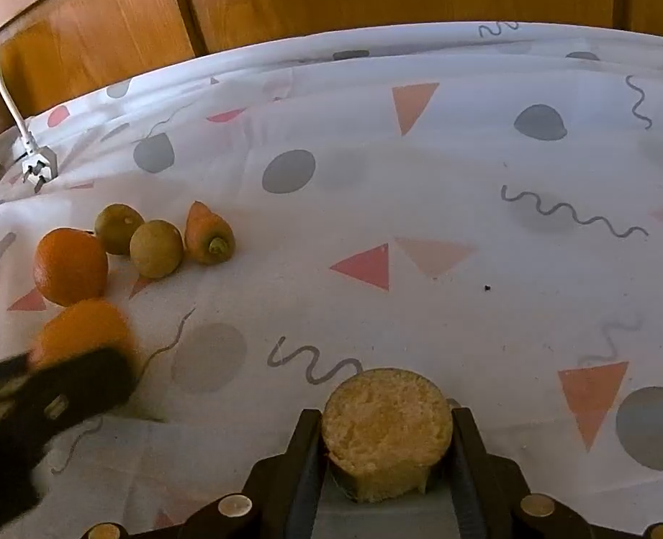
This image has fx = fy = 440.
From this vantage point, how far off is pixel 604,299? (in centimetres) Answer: 13.6
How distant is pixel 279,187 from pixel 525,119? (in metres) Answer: 0.137
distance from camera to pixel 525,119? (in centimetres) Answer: 21.7
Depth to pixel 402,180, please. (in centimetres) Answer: 20.5
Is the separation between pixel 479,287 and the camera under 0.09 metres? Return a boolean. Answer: False
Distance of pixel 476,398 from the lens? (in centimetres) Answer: 12.2
